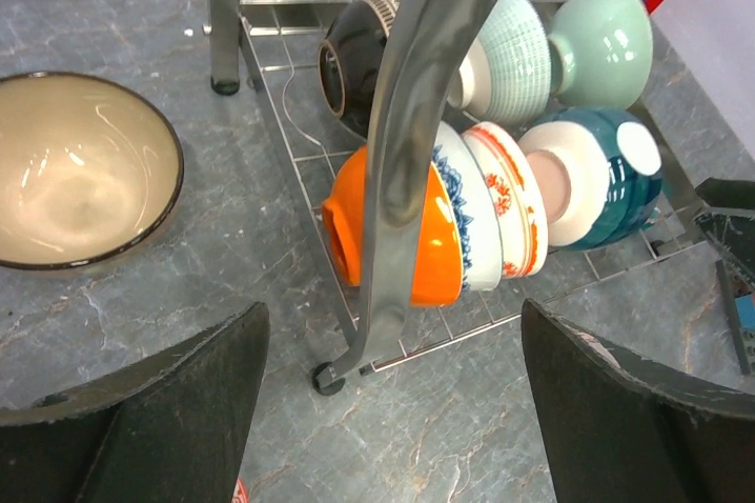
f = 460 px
how far from the post located at (x=399, y=158) are the gripper tips right now
Measure in centimeters. -> Approx. 4.9 cm
Relative to where the hand is now, is the orange bowl located at (x=435, y=242) left or right? -> Right
How far ahead of the fingertips, in the direction they point, is the orange bowl located at (x=435, y=242) in centimeters? -> Approx. 7.8 cm
